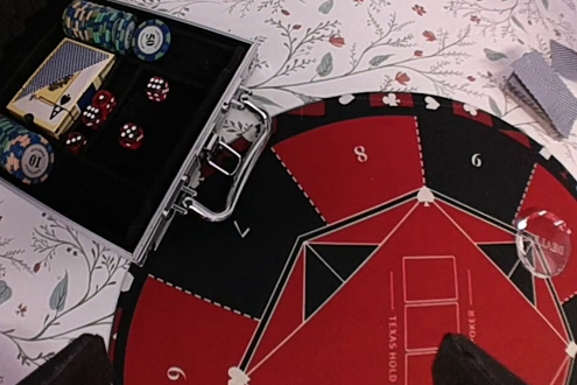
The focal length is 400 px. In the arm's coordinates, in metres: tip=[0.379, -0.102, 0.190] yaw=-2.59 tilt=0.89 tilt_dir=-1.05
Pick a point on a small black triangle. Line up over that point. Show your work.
Small black triangle: at (322, 281)
Where the gripper would land: (260, 345)
Offset right in the picture ~ 0.044 m
Offset up in the picture ~ 0.047 m
Picture right, in the arm's axes = (cos(yaw), sin(yaw)) = (cos(-2.59), sin(-2.59)) = (-0.852, -0.524)
Picture up, in the arm's axes = (-sin(yaw), cos(yaw)) = (0.524, -0.852)
Move = offset right * picture right + offset up * picture up = 0.044 * (-0.852, -0.524) + 0.047 * (0.524, -0.852) = (-0.013, -0.063) m
New position = tip + move = (0.379, -0.102) + (-0.013, -0.063) = (0.366, -0.165) m
Distance to move = sqrt((-0.013)**2 + (-0.063)**2) = 0.064 m
Already lined up (within 0.02 m)? 0.064 >= 0.02, so no
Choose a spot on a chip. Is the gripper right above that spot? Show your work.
Chip: at (150, 42)
Where the gripper would land: (260, 345)
Offset right in the picture ~ -0.103 m
Offset up in the picture ~ 0.250 m
Picture right, in the arm's axes = (cos(yaw), sin(yaw)) = (cos(-2.59), sin(-2.59)) = (-0.852, -0.524)
Picture up, in the arm's axes = (-sin(yaw), cos(yaw)) = (0.524, -0.852)
Move = offset right * picture right + offset up * picture up = -0.103 * (-0.852, -0.524) + 0.250 * (0.524, -0.852) = (0.219, -0.159) m
New position = tip + move = (0.379, -0.102) + (0.219, -0.159) = (0.598, -0.261) m
Distance to move = sqrt(0.219**2 + (-0.159)**2) = 0.271 m
Lined up (within 0.02 m)? 0.271 >= 0.02, so no
